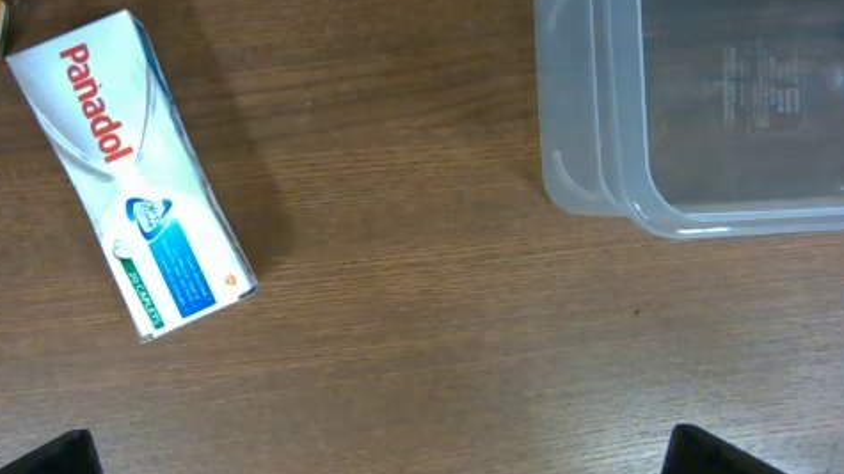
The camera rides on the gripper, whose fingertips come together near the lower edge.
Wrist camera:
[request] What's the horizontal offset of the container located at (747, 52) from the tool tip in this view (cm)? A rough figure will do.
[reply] Right: 17cm.
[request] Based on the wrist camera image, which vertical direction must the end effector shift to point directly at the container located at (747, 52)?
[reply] Up.
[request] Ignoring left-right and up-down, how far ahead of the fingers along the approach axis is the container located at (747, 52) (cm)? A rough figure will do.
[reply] Roughly 22cm.
